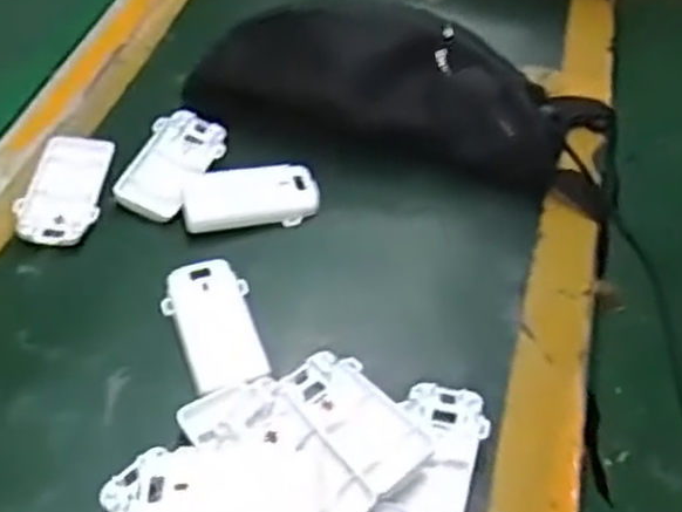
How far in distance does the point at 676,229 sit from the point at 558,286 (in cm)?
158.5

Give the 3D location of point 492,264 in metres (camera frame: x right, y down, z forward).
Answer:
(0.104, 0.006, 0.577)

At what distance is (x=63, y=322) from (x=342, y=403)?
0.18 metres

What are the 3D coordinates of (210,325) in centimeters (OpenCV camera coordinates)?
(-8.0, 4.2, 50.9)

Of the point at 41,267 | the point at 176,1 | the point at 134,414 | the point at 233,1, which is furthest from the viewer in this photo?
the point at 233,1

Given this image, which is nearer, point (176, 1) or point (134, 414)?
point (134, 414)

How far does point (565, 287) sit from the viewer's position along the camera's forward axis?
1.856 ft

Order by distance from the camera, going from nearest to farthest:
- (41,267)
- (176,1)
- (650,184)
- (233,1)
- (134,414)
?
(134,414) < (41,267) < (176,1) < (233,1) < (650,184)

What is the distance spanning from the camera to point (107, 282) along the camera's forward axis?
537 mm

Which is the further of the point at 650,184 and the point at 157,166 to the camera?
the point at 650,184

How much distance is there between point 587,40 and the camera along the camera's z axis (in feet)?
2.53

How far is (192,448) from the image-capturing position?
448mm

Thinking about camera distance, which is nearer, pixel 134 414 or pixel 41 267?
pixel 134 414

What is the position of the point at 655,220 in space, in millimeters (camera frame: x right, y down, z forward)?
(768, -86, 2051)

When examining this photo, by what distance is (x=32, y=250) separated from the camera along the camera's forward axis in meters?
0.54

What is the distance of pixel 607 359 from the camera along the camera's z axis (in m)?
1.50

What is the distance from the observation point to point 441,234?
0.59 meters

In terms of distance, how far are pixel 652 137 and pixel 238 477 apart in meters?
1.85

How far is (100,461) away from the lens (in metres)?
0.45

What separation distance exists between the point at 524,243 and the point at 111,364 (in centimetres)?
29.3

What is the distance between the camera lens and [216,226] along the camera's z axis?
56.3cm

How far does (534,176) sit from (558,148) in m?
0.03

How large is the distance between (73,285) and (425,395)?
0.23 metres
